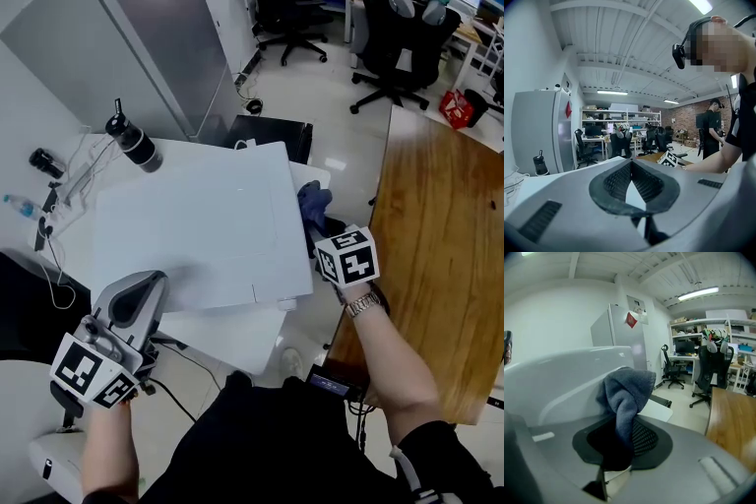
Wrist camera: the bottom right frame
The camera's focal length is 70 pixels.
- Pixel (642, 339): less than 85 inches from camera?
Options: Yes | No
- Yes
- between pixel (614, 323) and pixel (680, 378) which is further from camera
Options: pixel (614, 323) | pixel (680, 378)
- pixel (680, 378)
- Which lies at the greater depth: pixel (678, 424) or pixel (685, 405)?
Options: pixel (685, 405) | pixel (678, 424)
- pixel (685, 405)
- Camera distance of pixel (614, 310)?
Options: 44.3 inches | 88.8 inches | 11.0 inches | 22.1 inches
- 22.1 inches
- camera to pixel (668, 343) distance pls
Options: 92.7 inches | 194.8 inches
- 92.7 inches
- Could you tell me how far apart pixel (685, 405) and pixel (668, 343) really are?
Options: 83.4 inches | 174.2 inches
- 83.4 inches
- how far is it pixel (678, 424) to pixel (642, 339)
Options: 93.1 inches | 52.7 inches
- 52.7 inches
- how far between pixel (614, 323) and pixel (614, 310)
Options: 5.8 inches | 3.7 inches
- 5.8 inches
